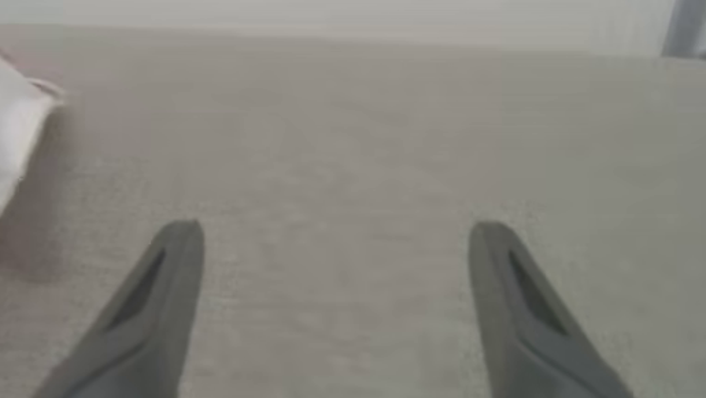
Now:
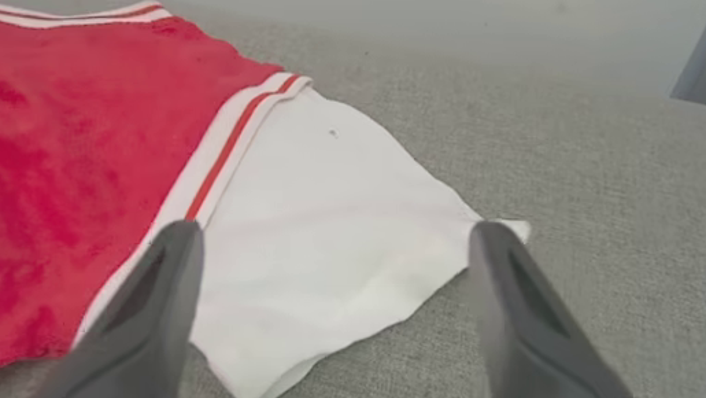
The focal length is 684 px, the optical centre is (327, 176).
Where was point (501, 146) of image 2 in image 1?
[504, 113]
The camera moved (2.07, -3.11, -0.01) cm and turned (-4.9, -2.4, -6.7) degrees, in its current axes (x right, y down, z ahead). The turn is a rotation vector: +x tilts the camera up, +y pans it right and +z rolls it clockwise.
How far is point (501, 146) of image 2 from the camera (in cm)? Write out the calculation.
Same point in image 1: (504, 113)
Lens distortion: small
Corrected for the turn = (504, 113) rotated by (4.9, 2.4, 6.7) degrees = (547, 76)
Disparity in y = 76 − 146 = -70 px
Pixels from centre = 76 − 176 = -100 px
Depth = (focal length × move down − pixels from centre × move ahead) ÷ disparity = (684 × (-3.11) − (-100) × (-0.01)) ÷ (-70) = (-2127.24 − 1) ÷ (-70) = -2128.24 ÷ (-70) = 30.4 cm
